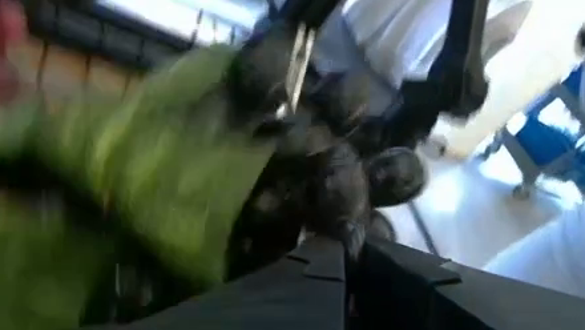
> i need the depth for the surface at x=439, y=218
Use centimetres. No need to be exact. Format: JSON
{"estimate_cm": 211}
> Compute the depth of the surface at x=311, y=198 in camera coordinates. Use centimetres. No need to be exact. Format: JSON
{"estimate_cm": 11}
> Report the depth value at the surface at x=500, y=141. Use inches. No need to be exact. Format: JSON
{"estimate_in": 109}
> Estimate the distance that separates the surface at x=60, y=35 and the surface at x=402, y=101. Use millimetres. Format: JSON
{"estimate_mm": 401}
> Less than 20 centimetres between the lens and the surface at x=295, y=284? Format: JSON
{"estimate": true}
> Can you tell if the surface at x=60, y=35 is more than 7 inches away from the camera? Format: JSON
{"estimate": true}
